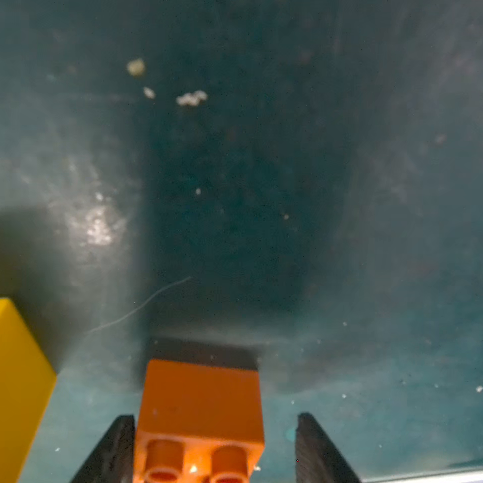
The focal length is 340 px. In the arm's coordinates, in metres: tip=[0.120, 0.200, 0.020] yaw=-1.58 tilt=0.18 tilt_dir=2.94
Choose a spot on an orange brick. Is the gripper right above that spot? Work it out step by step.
Orange brick: pixel (198, 417)
Where the gripper would land: (204, 438)
Offset right in the picture ≈ -0.001 m
Offset up in the picture ≈ 0.018 m
Picture right, in the arm's axes = (cos(yaw), sin(yaw)) = (cos(-1.58), sin(-1.58)) = (-0.009, -1.000)
Picture up, in the arm's axes = (-sin(yaw), cos(yaw)) = (1.000, -0.009)
Move = offset right · picture right + offset up · picture up = -0.001 · (-0.009, -1.000) + 0.018 · (1.000, -0.009) = (0.018, 0.001) m
New position = tip + move = (0.120, 0.200) + (0.018, 0.001) = (0.138, 0.201) m
Distance to move = √(0.018² + 0.001²) = 0.018 m
Lined up (within 0.02 m)? 0.018 < 0.02, so yes
